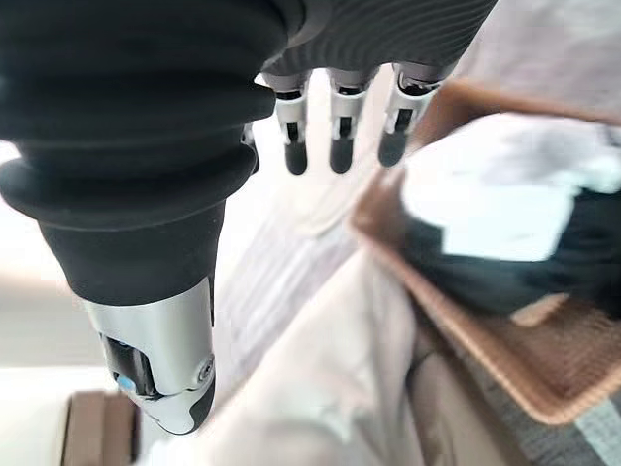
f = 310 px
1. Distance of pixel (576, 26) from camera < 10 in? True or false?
false
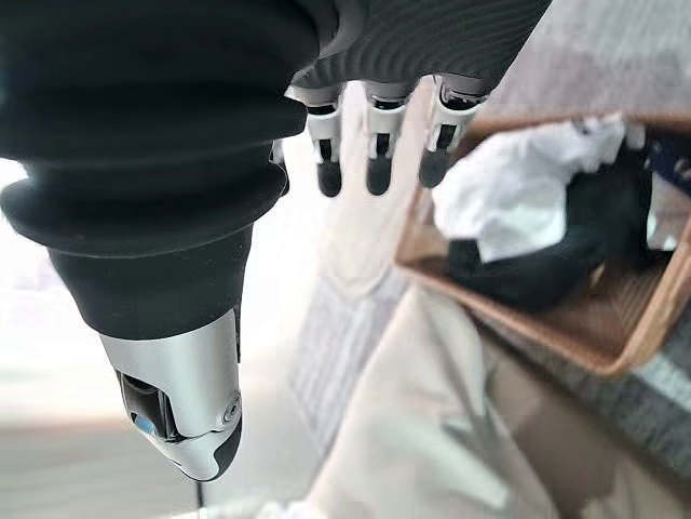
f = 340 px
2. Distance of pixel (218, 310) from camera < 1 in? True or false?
false
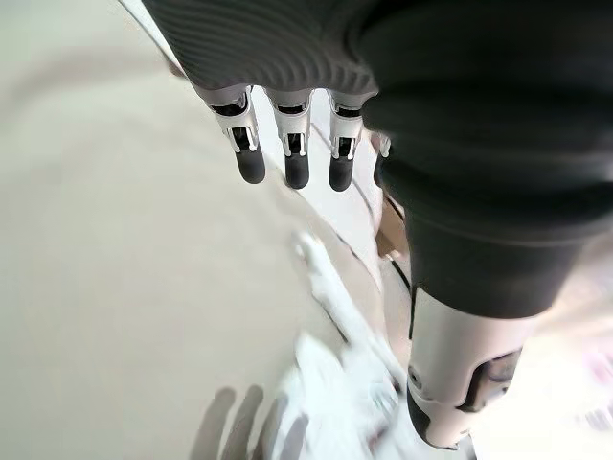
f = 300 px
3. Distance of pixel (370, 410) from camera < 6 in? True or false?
false
